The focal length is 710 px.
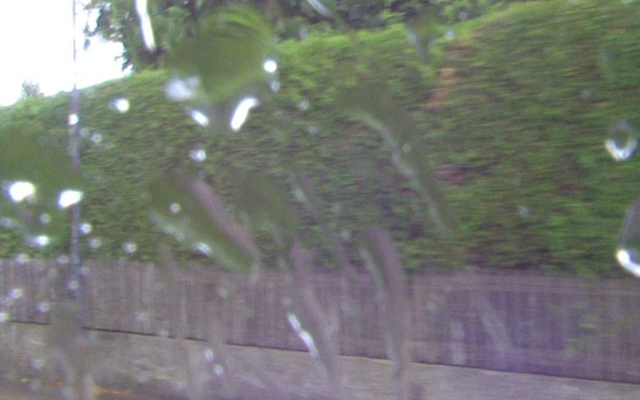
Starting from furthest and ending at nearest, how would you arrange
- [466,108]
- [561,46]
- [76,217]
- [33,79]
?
[33,79] > [76,217] > [466,108] > [561,46]

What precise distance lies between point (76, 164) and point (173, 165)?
1.01m

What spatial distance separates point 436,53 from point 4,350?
4.95 m

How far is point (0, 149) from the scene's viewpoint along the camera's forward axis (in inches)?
276

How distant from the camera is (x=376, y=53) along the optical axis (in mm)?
4589

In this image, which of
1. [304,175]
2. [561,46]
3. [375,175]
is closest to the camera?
[561,46]

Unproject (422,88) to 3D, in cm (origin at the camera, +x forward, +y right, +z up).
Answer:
(433, 63, 65)

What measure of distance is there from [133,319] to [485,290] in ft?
10.1

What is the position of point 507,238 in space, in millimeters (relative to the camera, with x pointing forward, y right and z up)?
(3977, 1062, -206)

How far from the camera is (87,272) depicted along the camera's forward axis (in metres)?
6.19

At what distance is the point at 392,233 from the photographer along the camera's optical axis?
174 inches

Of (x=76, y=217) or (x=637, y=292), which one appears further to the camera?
(x=76, y=217)

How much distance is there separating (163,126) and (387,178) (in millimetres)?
2078

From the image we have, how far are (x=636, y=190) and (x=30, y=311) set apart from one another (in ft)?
17.8

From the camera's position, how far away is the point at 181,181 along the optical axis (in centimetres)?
548

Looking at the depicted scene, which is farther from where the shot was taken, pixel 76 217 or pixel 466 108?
pixel 76 217

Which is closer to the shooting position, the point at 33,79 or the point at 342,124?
the point at 342,124

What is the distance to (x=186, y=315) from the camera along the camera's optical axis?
5.54 metres

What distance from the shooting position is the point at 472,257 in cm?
413

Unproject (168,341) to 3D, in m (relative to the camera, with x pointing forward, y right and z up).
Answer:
(5.58, -1.17, -1.07)

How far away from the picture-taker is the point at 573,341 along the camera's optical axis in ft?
12.4

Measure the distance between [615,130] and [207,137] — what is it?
9.50ft

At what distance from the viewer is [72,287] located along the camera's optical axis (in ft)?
20.1
